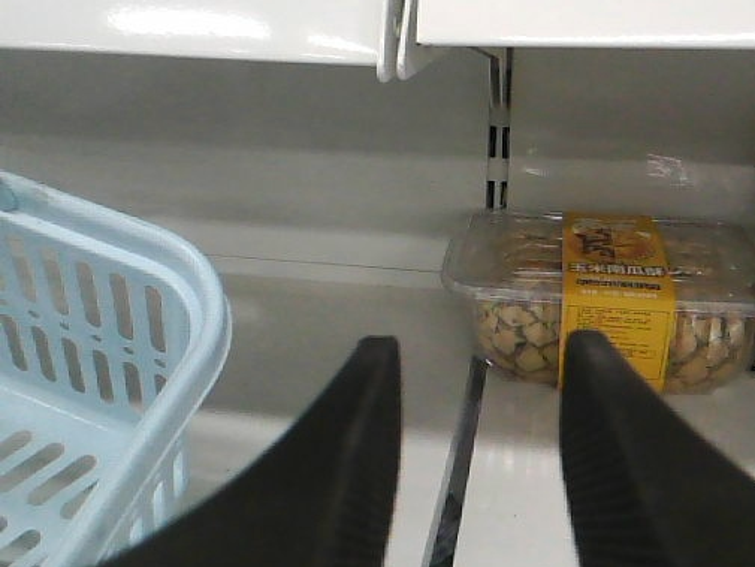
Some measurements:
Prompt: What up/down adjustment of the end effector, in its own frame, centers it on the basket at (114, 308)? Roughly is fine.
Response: 9 cm down

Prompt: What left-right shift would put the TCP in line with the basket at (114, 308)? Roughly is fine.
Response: 16 cm to the left

